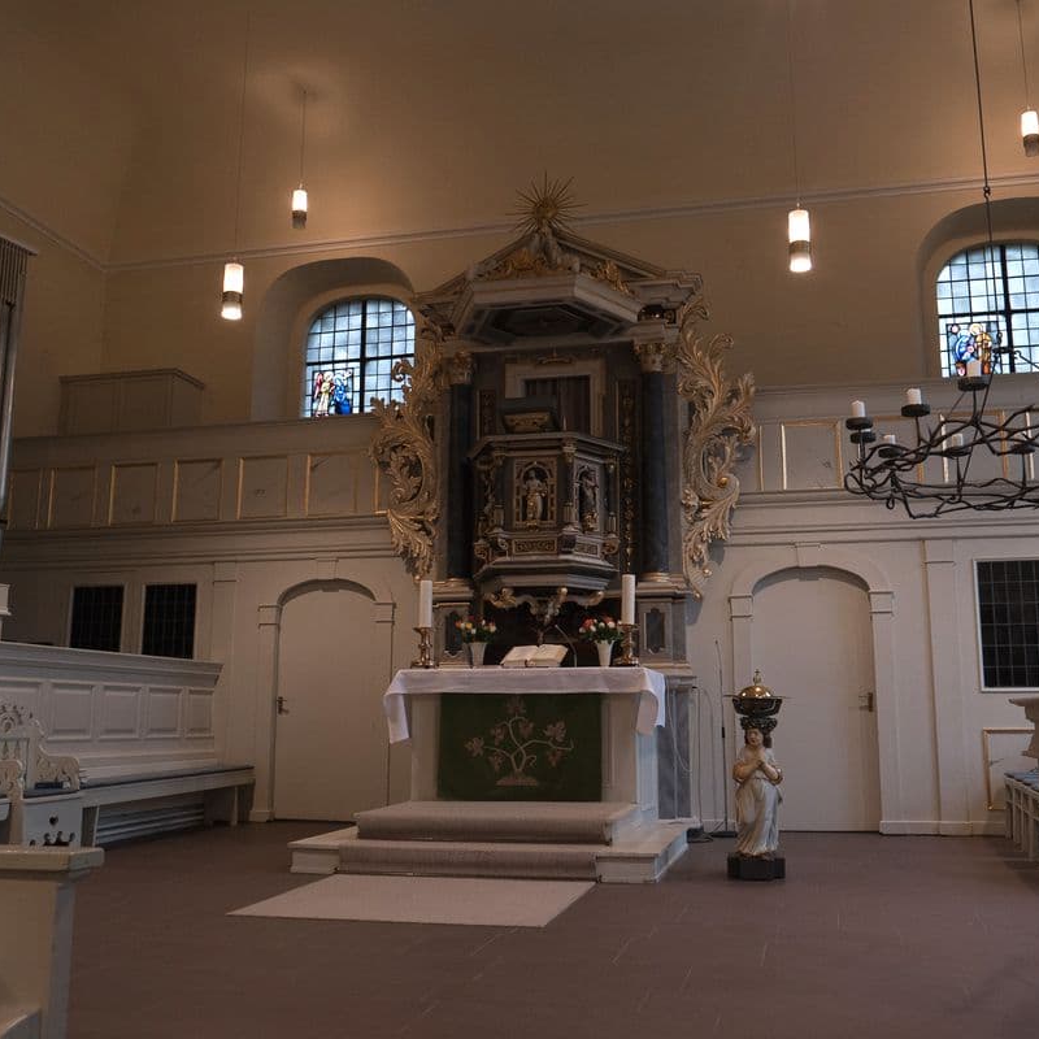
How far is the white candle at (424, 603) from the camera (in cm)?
936.7
